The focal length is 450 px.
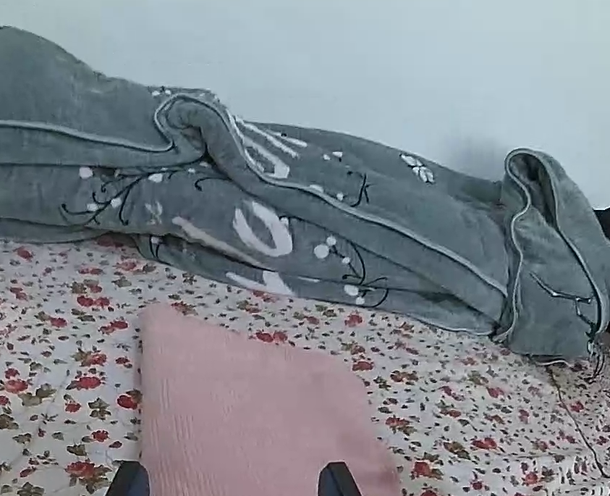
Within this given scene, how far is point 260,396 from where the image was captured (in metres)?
0.366

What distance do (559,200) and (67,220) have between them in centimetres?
84.9

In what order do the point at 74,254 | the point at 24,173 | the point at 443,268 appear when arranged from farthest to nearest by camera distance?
1. the point at 443,268
2. the point at 74,254
3. the point at 24,173

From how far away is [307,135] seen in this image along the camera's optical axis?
2.932ft

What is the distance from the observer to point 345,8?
852mm

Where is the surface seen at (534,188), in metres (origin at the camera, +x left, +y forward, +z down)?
(-0.453, 0.799, -0.141)

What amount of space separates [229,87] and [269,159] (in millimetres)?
239

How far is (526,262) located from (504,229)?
7.7 centimetres

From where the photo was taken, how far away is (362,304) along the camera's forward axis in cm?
69.3

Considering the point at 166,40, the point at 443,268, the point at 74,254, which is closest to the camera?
the point at 74,254

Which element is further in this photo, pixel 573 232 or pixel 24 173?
pixel 573 232

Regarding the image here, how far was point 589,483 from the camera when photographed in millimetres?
447

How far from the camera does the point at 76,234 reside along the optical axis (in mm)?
613

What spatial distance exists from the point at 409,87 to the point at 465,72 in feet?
0.486

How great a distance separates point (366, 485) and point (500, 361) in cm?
51.2

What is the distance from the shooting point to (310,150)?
80.7 centimetres

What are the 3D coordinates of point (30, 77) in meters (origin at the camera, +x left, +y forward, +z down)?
(0.382, 0.542, -0.283)

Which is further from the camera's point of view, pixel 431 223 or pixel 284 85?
pixel 284 85

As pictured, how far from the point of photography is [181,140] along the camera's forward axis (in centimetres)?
64.3

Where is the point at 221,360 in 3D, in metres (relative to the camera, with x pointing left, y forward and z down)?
(0.077, 0.400, 0.104)

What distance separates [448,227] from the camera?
736 millimetres

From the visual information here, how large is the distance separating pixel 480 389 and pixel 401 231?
10.45 inches
